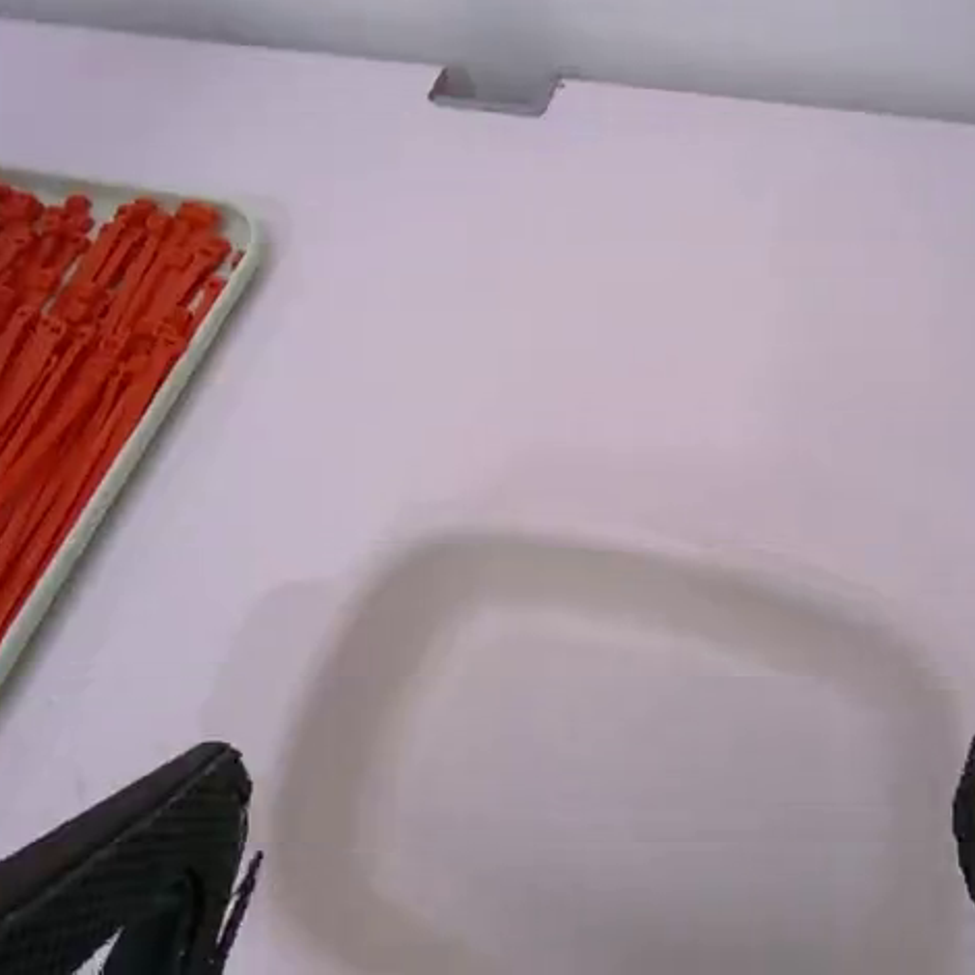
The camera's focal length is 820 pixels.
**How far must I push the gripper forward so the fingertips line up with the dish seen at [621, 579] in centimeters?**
15.3 cm

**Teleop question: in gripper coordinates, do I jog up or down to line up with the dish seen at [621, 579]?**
down

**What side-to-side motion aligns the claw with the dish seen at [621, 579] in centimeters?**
0.5 cm to the right

